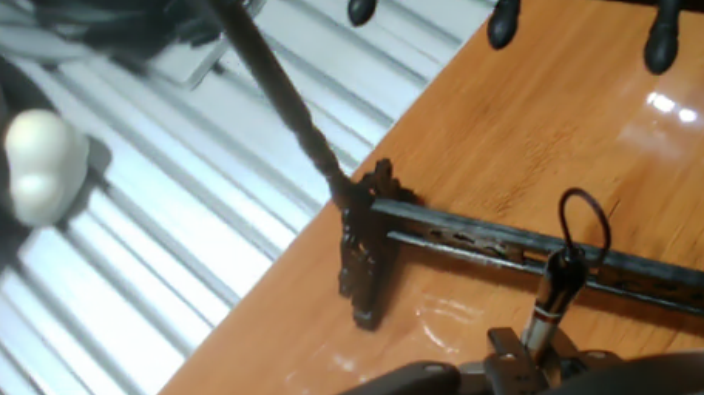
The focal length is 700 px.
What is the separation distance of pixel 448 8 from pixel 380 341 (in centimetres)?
28.3

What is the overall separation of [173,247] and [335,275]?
0.438 ft

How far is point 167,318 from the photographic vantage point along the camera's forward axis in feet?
1.74

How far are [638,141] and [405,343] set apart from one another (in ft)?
0.73

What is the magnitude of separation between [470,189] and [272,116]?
178 millimetres

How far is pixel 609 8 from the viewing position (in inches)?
21.31

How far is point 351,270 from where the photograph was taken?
418mm

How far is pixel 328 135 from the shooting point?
56.0cm

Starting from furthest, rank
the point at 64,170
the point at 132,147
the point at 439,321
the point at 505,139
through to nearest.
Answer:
the point at 132,147 > the point at 64,170 > the point at 505,139 > the point at 439,321

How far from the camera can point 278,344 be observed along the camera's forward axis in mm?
499

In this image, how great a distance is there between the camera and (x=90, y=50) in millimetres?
639

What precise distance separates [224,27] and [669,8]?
148mm

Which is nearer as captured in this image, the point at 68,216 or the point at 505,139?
the point at 505,139

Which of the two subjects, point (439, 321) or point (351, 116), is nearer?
point (439, 321)

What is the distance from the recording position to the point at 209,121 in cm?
59.1

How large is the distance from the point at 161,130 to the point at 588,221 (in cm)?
35.3

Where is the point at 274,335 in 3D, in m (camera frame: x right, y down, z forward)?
(-0.055, 0.098, 0.503)

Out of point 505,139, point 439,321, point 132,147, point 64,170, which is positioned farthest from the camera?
point 132,147

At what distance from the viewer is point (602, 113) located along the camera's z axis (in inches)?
20.01

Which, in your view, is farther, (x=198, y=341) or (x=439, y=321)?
(x=198, y=341)

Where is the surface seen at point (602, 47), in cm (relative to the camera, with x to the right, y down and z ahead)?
(19.5, -11.7, 52.9)

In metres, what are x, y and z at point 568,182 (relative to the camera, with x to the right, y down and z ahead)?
(0.157, -0.011, 0.493)

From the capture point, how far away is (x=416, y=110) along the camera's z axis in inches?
21.47
